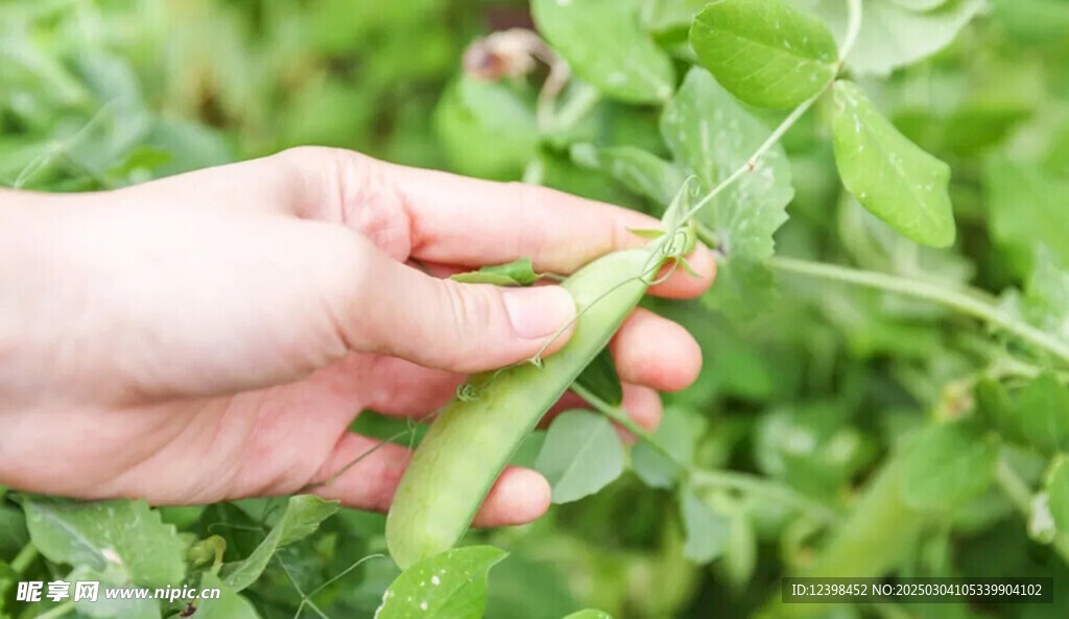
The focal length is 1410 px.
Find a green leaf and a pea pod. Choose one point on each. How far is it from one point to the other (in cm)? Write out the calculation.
Green leaf: pixel (722, 153), depth ≈ 29.7 cm
Pea pod: pixel (504, 413), depth ≈ 28.0 cm
Gap across the image ≈ 7.0 cm
Depth gap = 29.7 − 28.0 = 1.7 cm
Total distance = √(gap across the image² + depth gap²) = √(7.0² + 1.7²) = 7.2 cm
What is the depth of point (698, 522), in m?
0.326
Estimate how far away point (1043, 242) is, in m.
0.360
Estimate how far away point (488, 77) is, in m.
0.393
